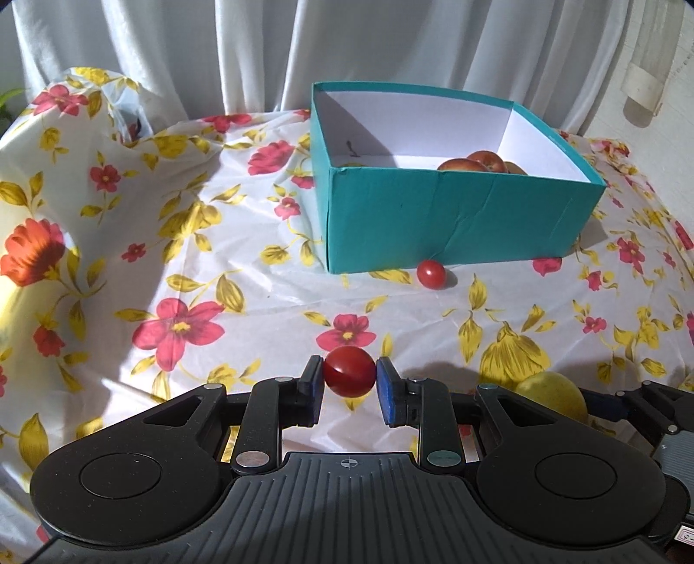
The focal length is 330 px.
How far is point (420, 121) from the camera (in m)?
0.385
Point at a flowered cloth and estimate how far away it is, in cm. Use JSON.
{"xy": [160, 265], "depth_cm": 28.7}
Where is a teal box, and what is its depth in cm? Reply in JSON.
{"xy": [389, 212], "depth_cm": 23.9}
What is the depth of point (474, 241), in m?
0.279
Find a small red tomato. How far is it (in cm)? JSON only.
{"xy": [348, 367], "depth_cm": 13.7}
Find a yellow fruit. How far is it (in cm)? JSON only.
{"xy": [553, 390], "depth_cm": 17.8}
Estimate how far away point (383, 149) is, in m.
0.415
